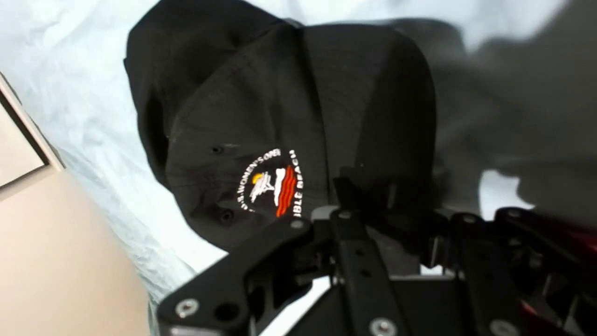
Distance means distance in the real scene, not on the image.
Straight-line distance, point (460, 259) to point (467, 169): 10.4 cm.
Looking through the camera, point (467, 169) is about 18.6 cm away.
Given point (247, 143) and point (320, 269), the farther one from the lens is point (247, 143).
